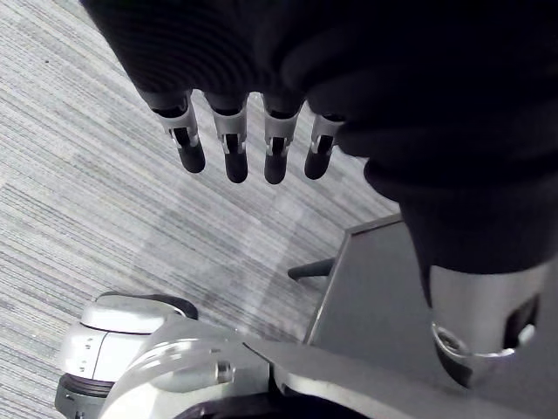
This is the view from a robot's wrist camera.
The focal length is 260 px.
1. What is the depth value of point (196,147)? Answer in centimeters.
About 14.8 cm
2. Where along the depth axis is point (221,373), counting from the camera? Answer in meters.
About 0.093 m
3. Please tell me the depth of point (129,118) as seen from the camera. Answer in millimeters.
About 574 mm
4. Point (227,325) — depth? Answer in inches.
About 23.5 in
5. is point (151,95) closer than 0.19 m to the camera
Yes
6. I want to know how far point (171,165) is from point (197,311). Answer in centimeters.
About 32.9 cm
